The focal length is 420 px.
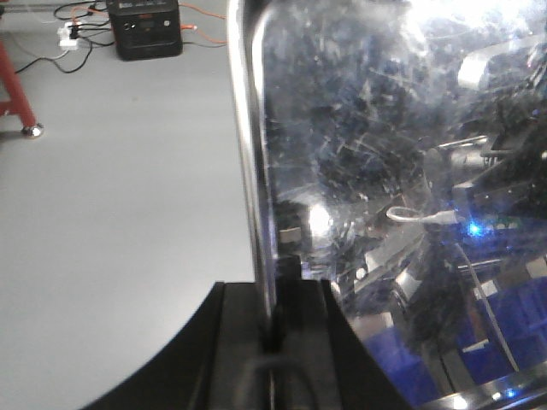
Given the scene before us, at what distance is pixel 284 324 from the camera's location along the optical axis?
0.307 feet

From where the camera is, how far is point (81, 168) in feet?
5.133

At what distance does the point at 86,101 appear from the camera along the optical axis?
200.7 centimetres

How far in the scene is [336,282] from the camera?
188 millimetres

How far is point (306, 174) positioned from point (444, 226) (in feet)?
0.260

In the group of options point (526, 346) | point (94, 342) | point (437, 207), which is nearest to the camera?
point (437, 207)

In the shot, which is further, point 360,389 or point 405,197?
point 405,197

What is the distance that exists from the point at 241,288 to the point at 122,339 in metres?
1.042

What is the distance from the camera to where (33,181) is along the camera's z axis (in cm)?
140.0

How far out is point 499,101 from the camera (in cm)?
16.6

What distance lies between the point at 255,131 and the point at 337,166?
0.149 feet

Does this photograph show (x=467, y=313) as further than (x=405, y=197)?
Yes

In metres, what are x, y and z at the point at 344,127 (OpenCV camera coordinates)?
(0.028, -0.021, 0.148)

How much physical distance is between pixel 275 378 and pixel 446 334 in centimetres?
17.5

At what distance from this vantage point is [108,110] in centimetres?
196.0

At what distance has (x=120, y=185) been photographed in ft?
4.560

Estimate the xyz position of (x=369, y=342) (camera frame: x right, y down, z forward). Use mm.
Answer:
(54, 79, 216)
